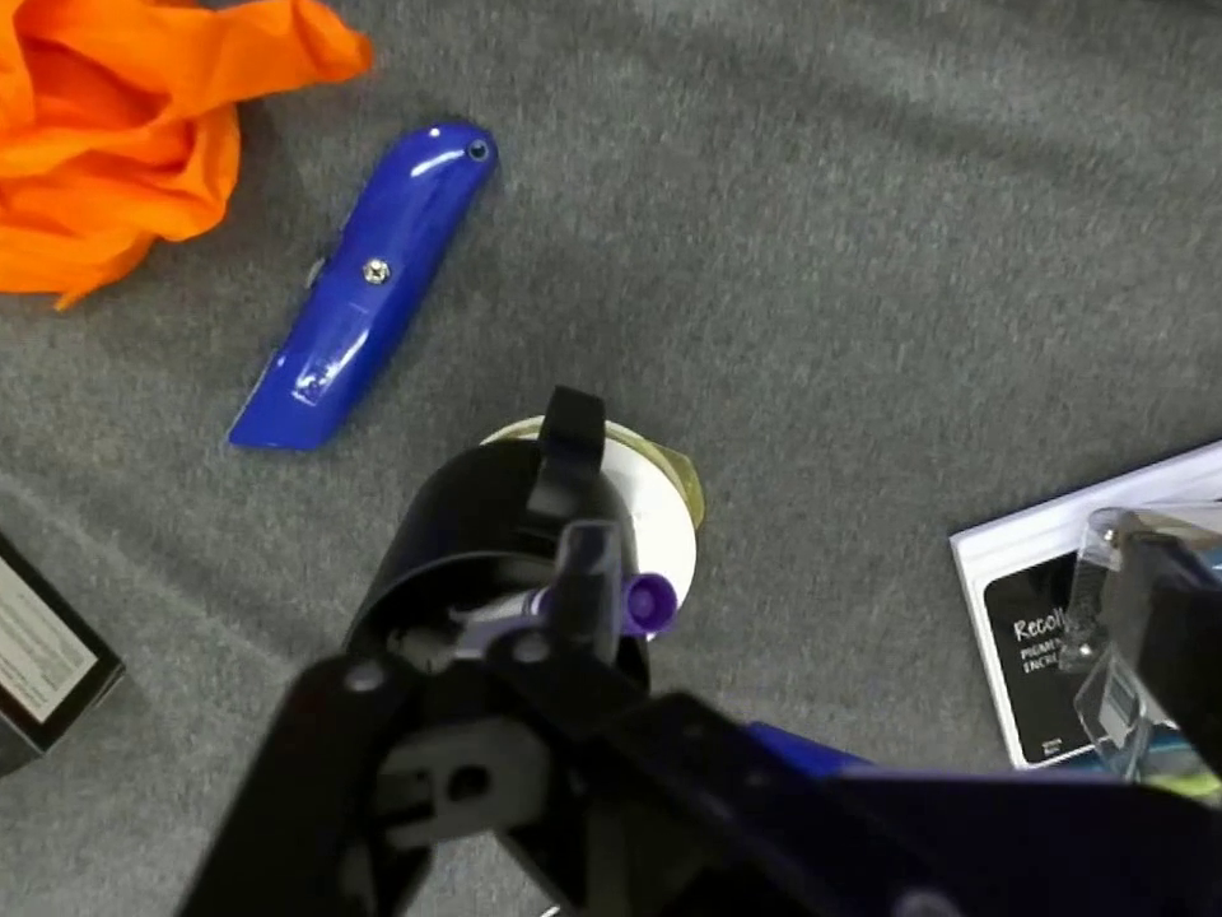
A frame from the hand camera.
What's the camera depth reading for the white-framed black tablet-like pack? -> About 39.5 cm.
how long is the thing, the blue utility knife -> About 13.4 cm.
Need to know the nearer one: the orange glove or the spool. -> The orange glove.
